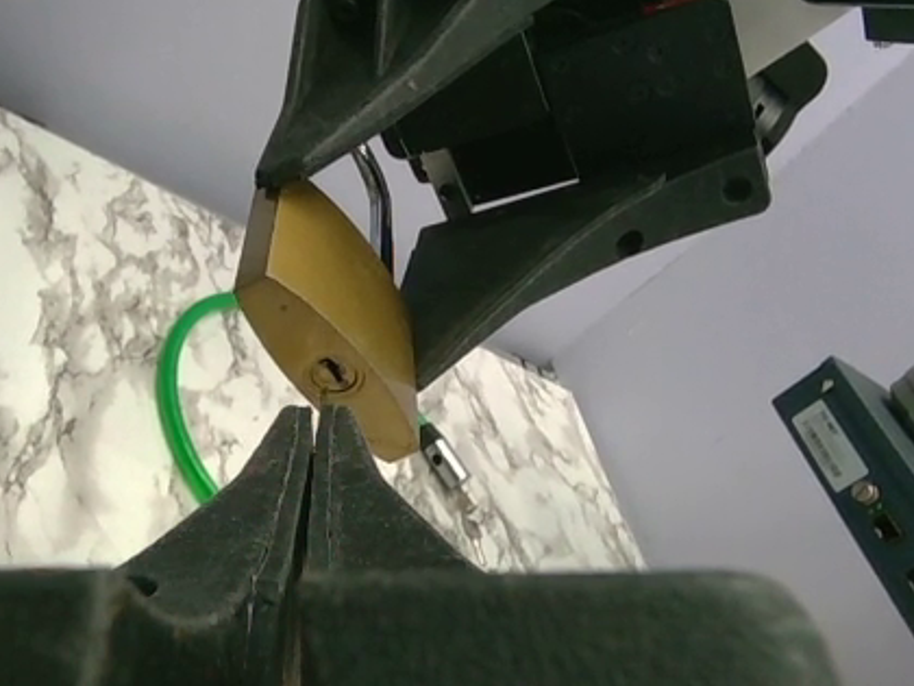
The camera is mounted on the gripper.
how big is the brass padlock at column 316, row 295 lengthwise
6.3 centimetres.
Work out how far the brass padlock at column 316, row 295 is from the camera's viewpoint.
17.0 centimetres.
